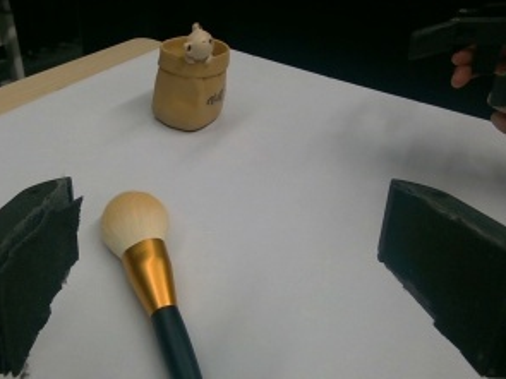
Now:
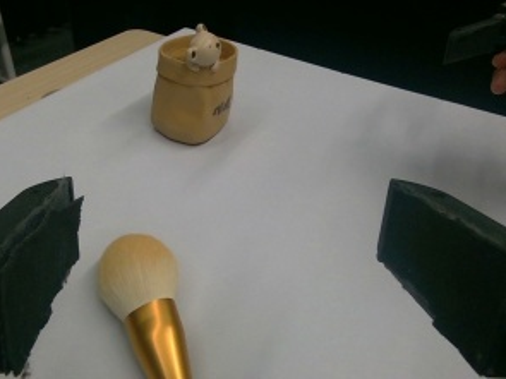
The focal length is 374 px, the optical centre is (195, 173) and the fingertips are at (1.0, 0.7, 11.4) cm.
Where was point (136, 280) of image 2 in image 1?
[133, 222]
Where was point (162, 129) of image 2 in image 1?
[161, 117]
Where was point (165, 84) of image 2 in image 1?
[165, 77]
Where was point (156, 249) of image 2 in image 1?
[151, 201]
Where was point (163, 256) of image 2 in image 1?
[157, 207]
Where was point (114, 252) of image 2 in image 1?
[115, 203]
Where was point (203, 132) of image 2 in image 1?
[198, 120]
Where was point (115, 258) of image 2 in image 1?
[116, 207]
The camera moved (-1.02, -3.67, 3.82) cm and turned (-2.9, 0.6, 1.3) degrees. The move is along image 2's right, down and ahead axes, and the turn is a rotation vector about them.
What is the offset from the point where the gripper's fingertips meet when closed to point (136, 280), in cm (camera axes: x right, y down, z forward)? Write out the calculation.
In image 1: (133, 222)
Lens distortion: small
Corrected for the turn = (133, 222) rotated by (2.9, -0.6, -1.3) degrees = (130, 204)
Parallax in y = 204 - 280 = -76 px
Pixels from centre = 204 - 173 = 31 px
Depth = (focal length * move down - pixels from centre * move ahead) / parallax = (374 * (-3.67) - 31 * 3.82) / (-76) = (-1372.58 - 118.42) / (-76) = -1491 / (-76) = 19.6 cm
Right of the camera = (x - centre x) * depth / focal length = (136 - 195) * 19.6 / 374 = -3.1 cm
Down from the camera = (y - centre y) * depth / focal length = (280 - 173) * 19.6 / 374 = 5.6 cm
From the fingertips = (right, down, depth) - fingertips = (-3.1, 5.6, 19.6) - (1.0, 0.7, 11.4) = (-4.1, 4.9, 8.2) cm
Between the fingers? no
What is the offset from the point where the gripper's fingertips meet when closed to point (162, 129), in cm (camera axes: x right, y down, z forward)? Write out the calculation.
In image 1: (161, 117)
Lens distortion: small
Corrected for the turn = (161, 117) rotated by (2.9, -0.6, -1.3) degrees = (155, 98)
Parallax in y = 98 - 129 = -31 px
Pixels from centre = 98 - 173 = -75 px
Depth = (focal length * move down - pixels from centre * move ahead) / parallax = (374 * (-3.67) - (-75) * 3.82) / (-31) = (-1372.58 - (-286.5)) / (-31) = -1086.08 / (-31) = 35.0 cm
Right of the camera = (x - centre x) * depth / focal length = (162 - 195) * 35.0 / 374 = -3.1 cm
Down from the camera = (y - centre y) * depth / focal length = (129 - 173) * 35.0 / 374 = -4.1 cm
From the fingertips = (right, down, depth) - fingertips = (-3.1, -4.1, 35.0) - (1.0, 0.7, 11.4) = (-4.1, -4.8, 23.6) cm
Between the fingers? no
